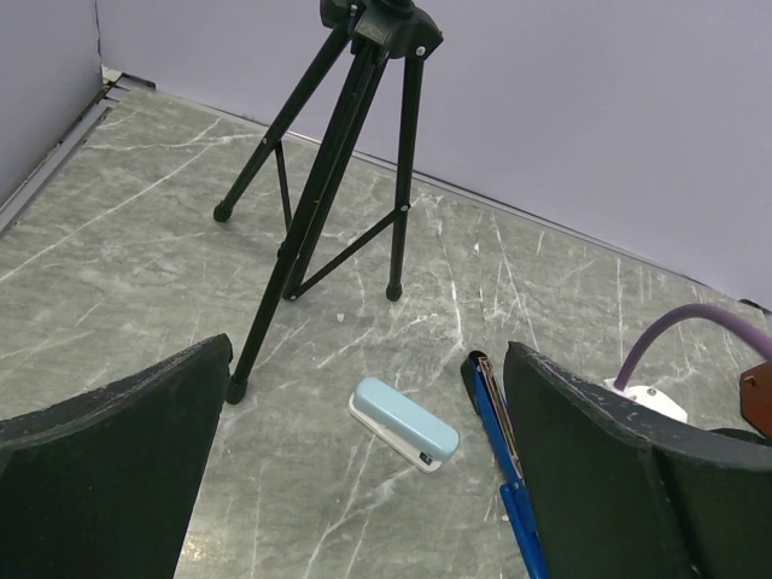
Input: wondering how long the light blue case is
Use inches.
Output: About 4 inches.
